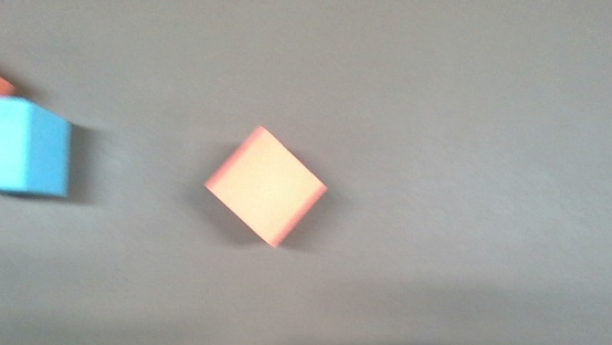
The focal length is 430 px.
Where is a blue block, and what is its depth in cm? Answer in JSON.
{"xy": [11, 143], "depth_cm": 29.2}
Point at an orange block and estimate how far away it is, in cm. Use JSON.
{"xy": [261, 181], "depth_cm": 30.8}
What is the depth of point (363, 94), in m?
0.378
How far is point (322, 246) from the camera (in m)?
0.373
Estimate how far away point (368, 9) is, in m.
0.379
